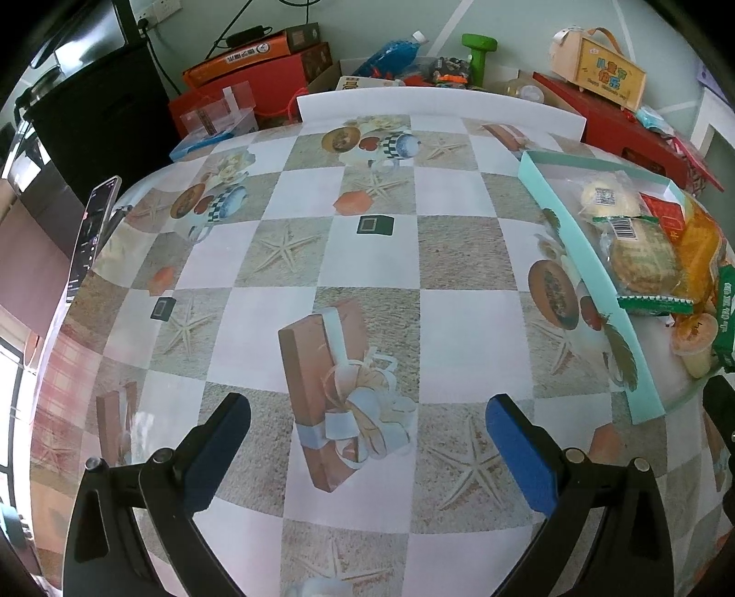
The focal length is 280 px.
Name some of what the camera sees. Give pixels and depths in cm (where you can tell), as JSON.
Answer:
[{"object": "box", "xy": [593, 271], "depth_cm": 13.9}, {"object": "phone", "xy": [92, 234]}, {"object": "black cabinet", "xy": [97, 124]}]

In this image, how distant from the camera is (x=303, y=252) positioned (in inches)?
7.38

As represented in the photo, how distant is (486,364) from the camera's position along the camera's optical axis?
138 millimetres

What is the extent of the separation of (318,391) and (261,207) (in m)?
0.166

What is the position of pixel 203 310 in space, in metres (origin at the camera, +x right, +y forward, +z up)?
(-0.113, 0.174, 0.004)

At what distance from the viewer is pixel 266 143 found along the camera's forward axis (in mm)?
270

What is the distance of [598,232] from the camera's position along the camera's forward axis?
16.5 cm

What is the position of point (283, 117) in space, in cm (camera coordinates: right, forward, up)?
(-14.9, 40.4, 35.9)

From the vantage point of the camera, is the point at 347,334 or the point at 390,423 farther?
the point at 347,334

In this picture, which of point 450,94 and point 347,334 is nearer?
point 347,334

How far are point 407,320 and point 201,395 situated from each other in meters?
0.131

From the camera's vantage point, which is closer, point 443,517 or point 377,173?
point 443,517

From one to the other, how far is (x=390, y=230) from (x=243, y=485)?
183 millimetres

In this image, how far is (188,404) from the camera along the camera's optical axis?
14.3 centimetres

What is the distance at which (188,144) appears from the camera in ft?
1.150

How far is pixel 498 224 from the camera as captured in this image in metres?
0.184

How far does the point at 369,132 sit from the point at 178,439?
31.9 centimetres

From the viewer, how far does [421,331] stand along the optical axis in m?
0.151
